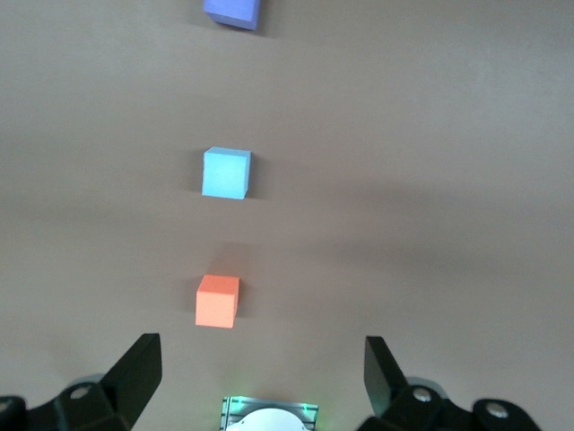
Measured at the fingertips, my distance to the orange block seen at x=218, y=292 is 412 millimeters.
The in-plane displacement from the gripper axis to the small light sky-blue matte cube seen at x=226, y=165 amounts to 74 millimeters to the left and 93 millimeters up.
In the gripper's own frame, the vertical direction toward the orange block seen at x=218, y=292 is down.
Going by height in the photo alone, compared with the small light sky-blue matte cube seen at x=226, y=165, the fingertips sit lower.
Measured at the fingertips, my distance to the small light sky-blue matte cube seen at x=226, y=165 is 358 millimeters.
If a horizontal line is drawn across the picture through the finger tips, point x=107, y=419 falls below it.
